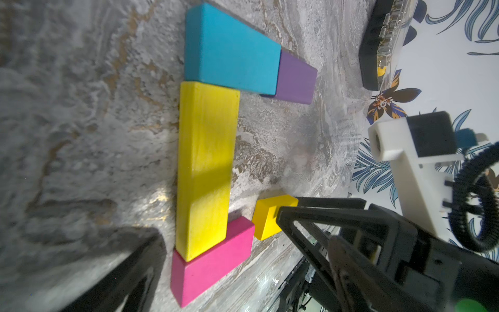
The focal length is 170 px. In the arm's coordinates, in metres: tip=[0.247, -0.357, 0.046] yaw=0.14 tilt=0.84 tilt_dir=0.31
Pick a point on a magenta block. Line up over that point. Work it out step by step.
Magenta block: at (212, 266)
Going straight down, the gripper lands at: (220, 226)
Error right in the picture ≈ -0.009 m
Error up in the picture ≈ -0.025 m
Picture right, in the arm's axes = (cos(yaw), sin(yaw)) = (cos(0.14), sin(0.14)) = (0.990, 0.140)
Picture up, in the arm's axes = (-sin(yaw), cos(yaw)) = (-0.140, 0.990)
Move = error right · picture right + error up · picture up = -0.009 · (0.990, 0.140) + (-0.025) · (-0.140, 0.990) = (-0.005, -0.026) m
Target = tip + move = (0.247, -0.357) + (-0.005, -0.026) = (0.242, -0.383) m
Length of the move = √((-0.005)² + (-0.026)²) = 0.026 m
Lined up before the move (within 0.02 m)? 0.026 ≥ 0.02, so no
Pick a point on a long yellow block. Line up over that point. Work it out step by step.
Long yellow block: at (208, 161)
Going straight down, the gripper lands at: (220, 226)
Error right in the picture ≈ -0.006 m
Error up in the picture ≈ 0.043 m
Picture right, in the arm's axes = (cos(yaw), sin(yaw)) = (cos(0.14), sin(0.14)) = (0.990, 0.140)
Picture up, in the arm's axes = (-sin(yaw), cos(yaw)) = (-0.140, 0.990)
Move = error right · picture right + error up · picture up = -0.006 · (0.990, 0.140) + 0.043 · (-0.140, 0.990) = (-0.012, 0.042) m
Target = tip + move = (0.247, -0.357) + (-0.012, 0.042) = (0.235, -0.315) m
Length of the move = √((-0.012)² + 0.042²) = 0.044 m
Lined up before the move (within 0.02 m)? 0.044 ≥ 0.02, so no
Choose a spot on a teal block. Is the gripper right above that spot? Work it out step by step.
Teal block: at (232, 52)
Going straight down, the gripper lands at: (220, 226)
Error right in the picture ≈ 0.012 m
Error up in the picture ≈ 0.092 m
Picture right, in the arm's axes = (cos(yaw), sin(yaw)) = (cos(0.14), sin(0.14)) = (0.990, 0.140)
Picture up, in the arm's axes = (-sin(yaw), cos(yaw)) = (-0.140, 0.990)
Move = error right · picture right + error up · picture up = 0.012 · (0.990, 0.140) + 0.092 · (-0.140, 0.990) = (-0.001, 0.093) m
Target = tip + move = (0.247, -0.357) + (-0.001, 0.093) = (0.246, -0.264) m
Length of the move = √((-0.001)² + 0.093²) = 0.093 m
Lined up (within 0.02 m)? 0.093 ≥ 0.02, so no
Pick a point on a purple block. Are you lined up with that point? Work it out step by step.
Purple block: at (295, 78)
Going straight down, the gripper lands at: (220, 226)
Error right in the picture ≈ 0.076 m
Error up in the picture ≈ 0.081 m
Picture right, in the arm's axes = (cos(yaw), sin(yaw)) = (cos(0.14), sin(0.14)) = (0.990, 0.140)
Picture up, in the arm's axes = (-sin(yaw), cos(yaw)) = (-0.140, 0.990)
Move = error right · picture right + error up · picture up = 0.076 · (0.990, 0.140) + 0.081 · (-0.140, 0.990) = (0.064, 0.091) m
Target = tip + move = (0.247, -0.357) + (0.064, 0.091) = (0.311, -0.266) m
Length of the move = √(0.064² + 0.091²) = 0.111 m
Lined up (within 0.02 m)? 0.111 ≥ 0.02, so no
